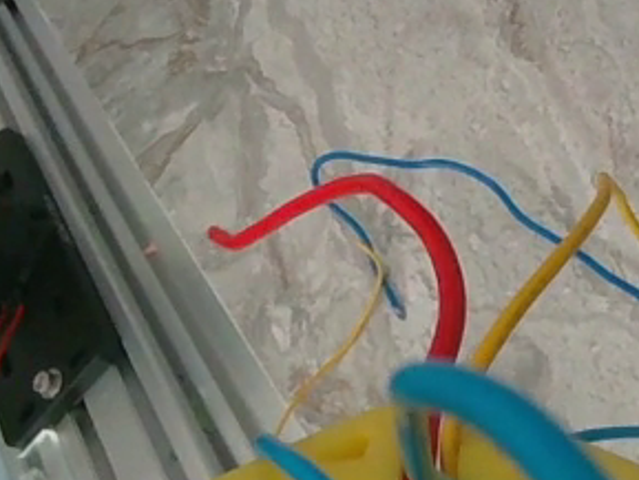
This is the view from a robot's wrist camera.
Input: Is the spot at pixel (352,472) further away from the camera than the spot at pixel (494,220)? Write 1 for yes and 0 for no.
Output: 0
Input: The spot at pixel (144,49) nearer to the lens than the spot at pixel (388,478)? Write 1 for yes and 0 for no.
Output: 0
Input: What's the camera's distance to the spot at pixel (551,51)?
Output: Approximately 33.1 cm.
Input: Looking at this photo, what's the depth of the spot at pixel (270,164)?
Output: The depth is 40.4 cm.
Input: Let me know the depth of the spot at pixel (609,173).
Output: I'd say 29.9 cm.
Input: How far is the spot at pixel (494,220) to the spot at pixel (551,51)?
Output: That's roughly 7.3 cm.
